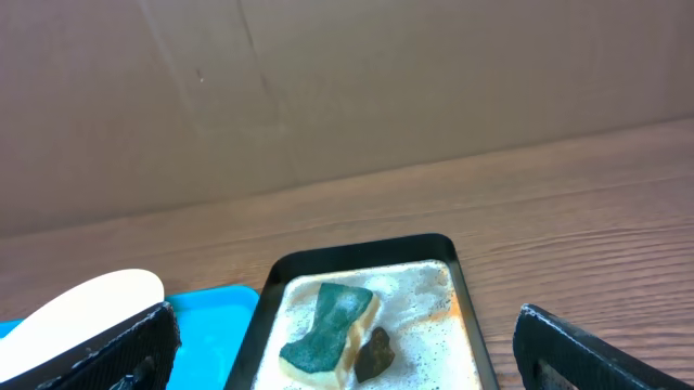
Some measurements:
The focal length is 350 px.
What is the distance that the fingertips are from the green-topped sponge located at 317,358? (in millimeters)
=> 194 millimeters
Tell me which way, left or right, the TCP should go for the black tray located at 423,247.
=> right
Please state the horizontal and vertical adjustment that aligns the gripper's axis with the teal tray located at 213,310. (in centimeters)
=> left: 14.6 centimeters / down: 20.8 centimeters
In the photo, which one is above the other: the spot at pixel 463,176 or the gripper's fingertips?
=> the spot at pixel 463,176
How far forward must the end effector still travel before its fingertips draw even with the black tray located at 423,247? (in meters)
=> 0.237 meters
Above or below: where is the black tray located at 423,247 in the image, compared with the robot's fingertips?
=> above
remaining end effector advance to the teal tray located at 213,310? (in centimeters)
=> 22.6 centimeters
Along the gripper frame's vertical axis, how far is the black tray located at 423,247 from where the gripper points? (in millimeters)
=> down: 130 millimeters
